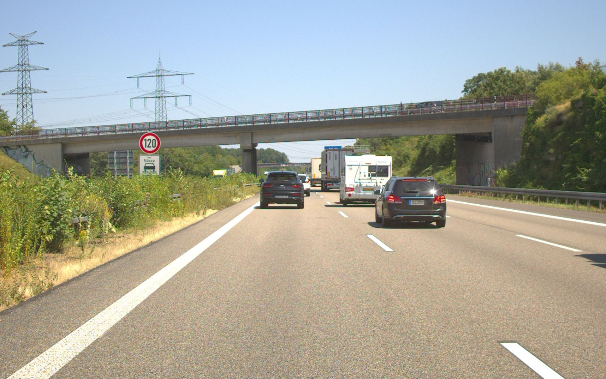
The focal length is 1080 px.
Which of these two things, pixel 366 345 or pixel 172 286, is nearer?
pixel 366 345

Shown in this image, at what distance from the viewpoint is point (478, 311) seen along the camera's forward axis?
39.8 feet

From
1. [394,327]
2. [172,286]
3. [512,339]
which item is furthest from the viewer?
[172,286]

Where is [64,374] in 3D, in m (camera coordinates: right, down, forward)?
(-1.79, 1.42, 8.18)

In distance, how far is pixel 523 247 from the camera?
2286 centimetres

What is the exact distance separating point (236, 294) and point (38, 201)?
5.28m

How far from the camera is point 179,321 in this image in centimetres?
1129

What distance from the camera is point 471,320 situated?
1134cm

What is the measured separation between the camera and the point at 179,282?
1510cm

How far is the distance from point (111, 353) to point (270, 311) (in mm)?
3136

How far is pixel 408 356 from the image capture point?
9.11m

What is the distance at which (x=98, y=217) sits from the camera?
74.0ft

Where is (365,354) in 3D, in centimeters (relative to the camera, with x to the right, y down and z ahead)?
(55, 143, 922)

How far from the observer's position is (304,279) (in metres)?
15.8

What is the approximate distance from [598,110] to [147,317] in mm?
52371

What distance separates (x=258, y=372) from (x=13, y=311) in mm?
4648

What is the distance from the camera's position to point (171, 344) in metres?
9.63

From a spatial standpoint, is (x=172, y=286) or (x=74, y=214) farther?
(x=74, y=214)

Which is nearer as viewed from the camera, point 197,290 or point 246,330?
point 246,330

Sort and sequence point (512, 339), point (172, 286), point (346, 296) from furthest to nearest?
point (172, 286) → point (346, 296) → point (512, 339)

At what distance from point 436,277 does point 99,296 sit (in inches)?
208

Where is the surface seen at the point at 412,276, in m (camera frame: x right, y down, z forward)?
(1.69, 1.36, 16.33)

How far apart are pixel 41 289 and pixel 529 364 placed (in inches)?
275
